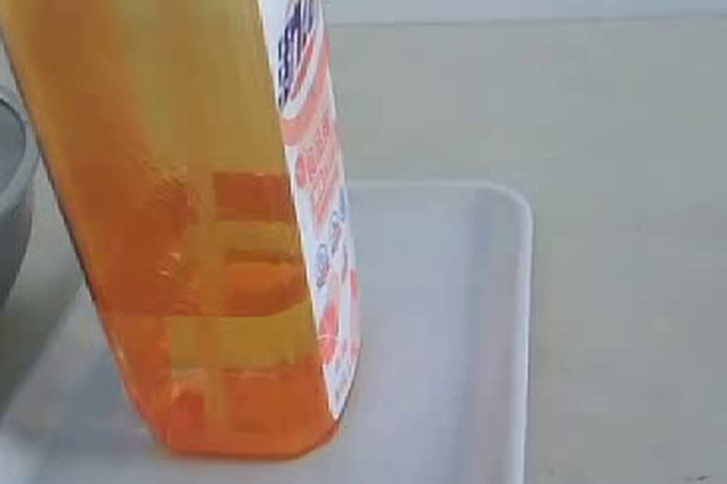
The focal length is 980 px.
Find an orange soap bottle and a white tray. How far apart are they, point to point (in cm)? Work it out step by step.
Orange soap bottle: at (188, 210), depth ≈ 29.6 cm
White tray: at (427, 469), depth ≈ 35.3 cm
Offset in the image plane ≈ 11.4 cm
Depth offset = 35.3 - 29.6 = 5.7 cm
Distance = √(offset in the image plane² + depth offset²) = √(11.4² + 5.7²) = 12.7 cm
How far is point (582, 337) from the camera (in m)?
0.405
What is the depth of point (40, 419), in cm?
38.8
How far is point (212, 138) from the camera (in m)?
0.281
